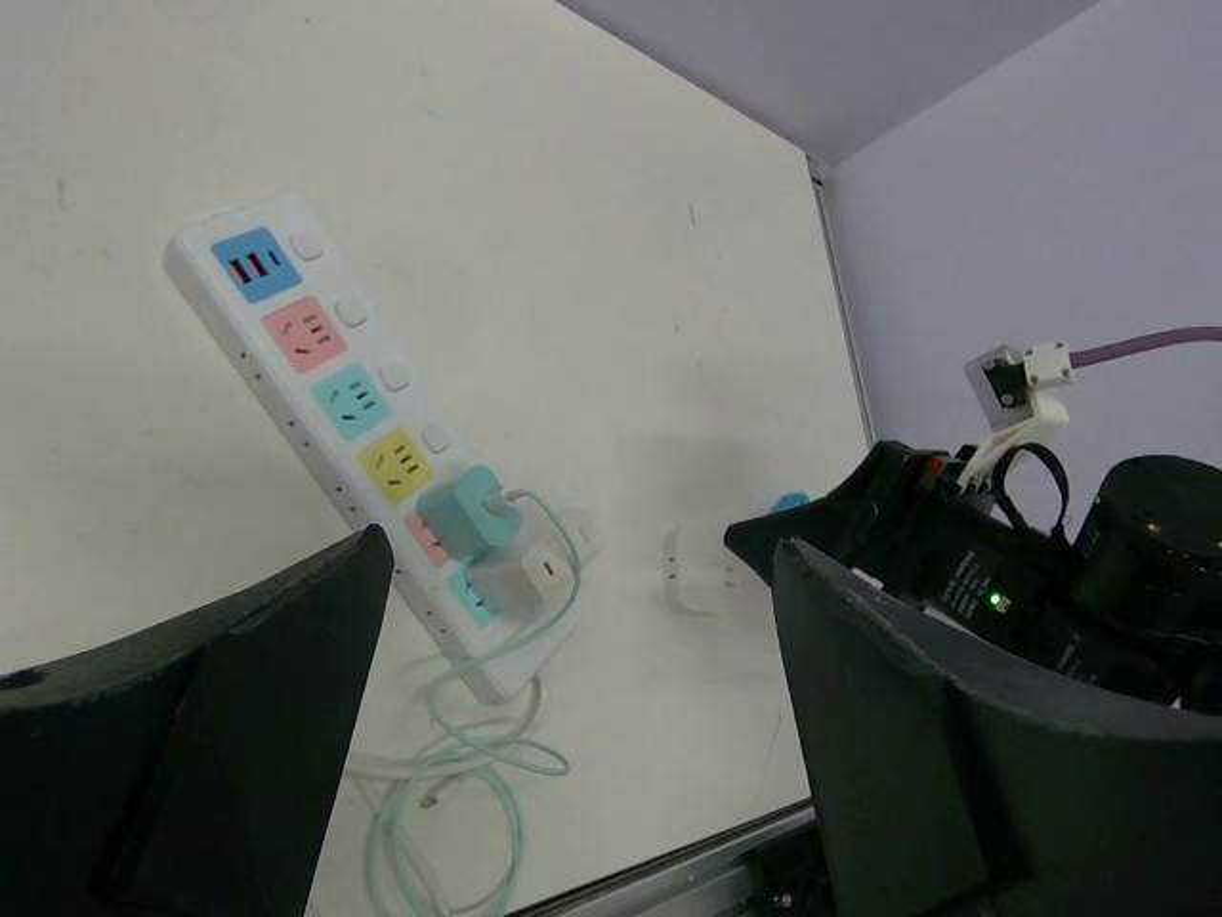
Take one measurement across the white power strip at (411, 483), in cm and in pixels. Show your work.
Real size ≈ 27.3 cm
Edge pixels: (219, 214), (518, 632)
Apparent size = √((518 - 219)² + (632 - 214)²) = 514 px
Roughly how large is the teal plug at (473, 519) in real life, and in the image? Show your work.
Real size ≈ 4.0 cm
Edge pixels: (449, 482), (492, 548)
Apparent size = √((492 - 449)² + (548 - 482)²) = 79 px
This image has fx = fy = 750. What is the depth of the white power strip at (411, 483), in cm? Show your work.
Depth = focal length · real size / apparent size = 750 · 27.3 / 514 = 39.8 cm
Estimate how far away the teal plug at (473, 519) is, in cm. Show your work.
Depth = focal length · real size / apparent size = 750 · 4.0 / 79 = 38.0 cm
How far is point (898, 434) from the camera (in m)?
0.881
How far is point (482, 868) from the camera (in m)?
0.413
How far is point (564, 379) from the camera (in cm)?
54.8
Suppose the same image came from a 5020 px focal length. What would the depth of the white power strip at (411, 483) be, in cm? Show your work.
Depth = focal length · real size / apparent size = 5020 · 27.3 / 514 = 266.6 cm
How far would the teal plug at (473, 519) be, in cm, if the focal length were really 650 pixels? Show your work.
Depth = focal length · real size / apparent size = 650 · 4.0 / 79 = 32.9 cm
